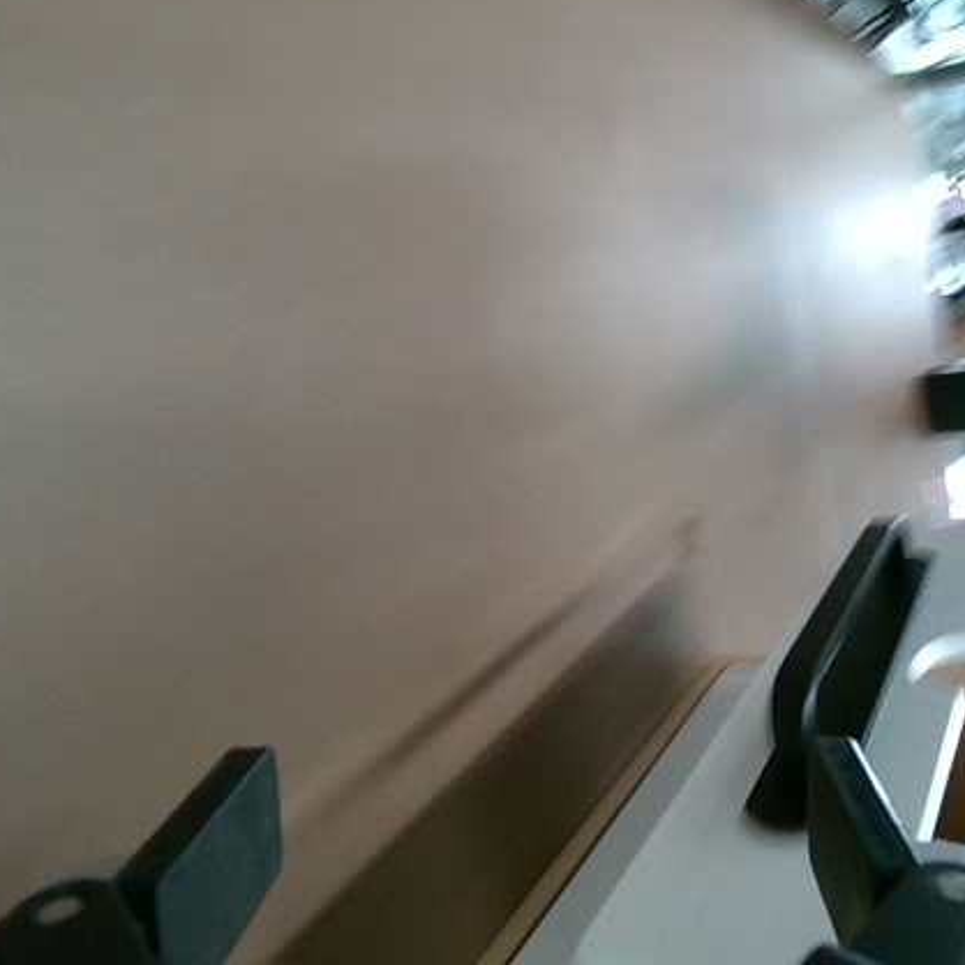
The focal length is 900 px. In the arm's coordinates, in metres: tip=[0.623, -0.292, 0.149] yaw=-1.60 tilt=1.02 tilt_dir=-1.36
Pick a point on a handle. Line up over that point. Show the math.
Handle: pixel (841, 654)
Spot straight below the gripper: (109, 688)
Gap right in the picture ≈ 0.260 m
Gap up in the picture ≈ -0.017 m (as if seen from straight overhead; perspective puts the point's pixel above the landing spot)
Picture right, in the arm's axes = (cos(yaw), sin(yaw)) = (cos(-1.60), sin(-1.60)) = (-0.029, -1.000)
Picture up, in the arm's axes = (-sin(yaw), cos(yaw)) = (1.000, -0.029)
Move = gap right * picture right + gap up * picture up = 0.260 * (-0.029, -1.000) + (-0.017) * (1.000, -0.029) = (-0.025, -0.260) m
New position = tip + move = (0.623, -0.292) + (-0.025, -0.260) = (0.598, -0.552) m
Length of the move = sqrt((-0.025)^2 + (-0.260)^2) = 0.261 m
Lined up before moving (within 0.02 m)? 0.261 >= 0.02, so no
